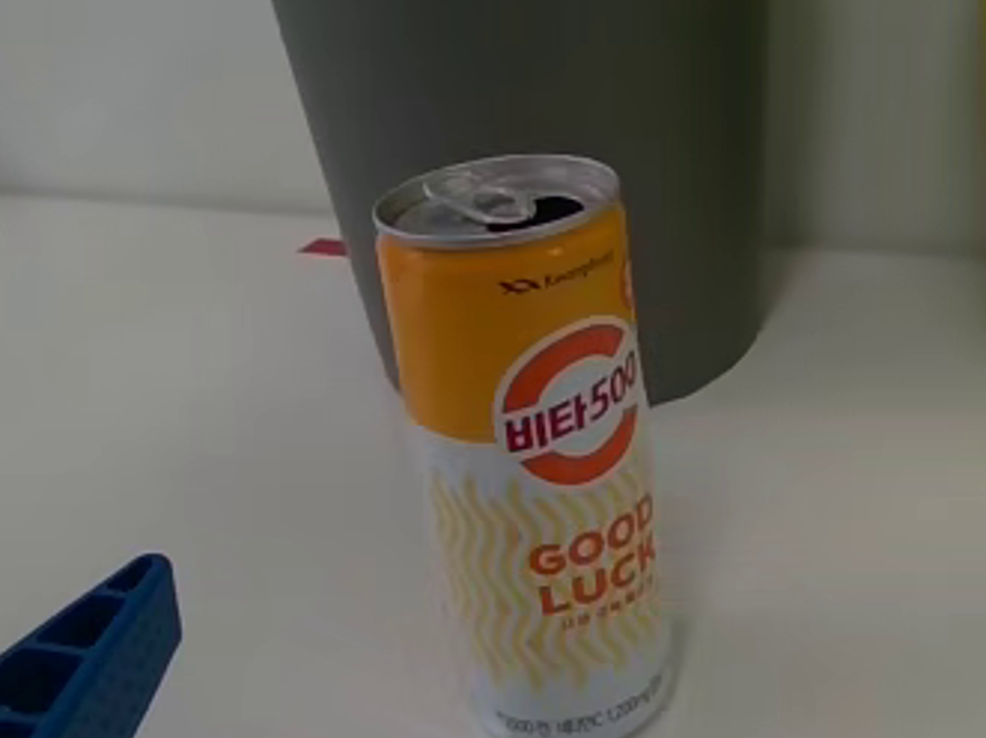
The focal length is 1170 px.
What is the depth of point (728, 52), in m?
0.402
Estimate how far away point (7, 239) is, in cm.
69.6
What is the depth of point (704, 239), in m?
0.421
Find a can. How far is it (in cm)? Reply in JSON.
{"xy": [510, 316], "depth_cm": 22.7}
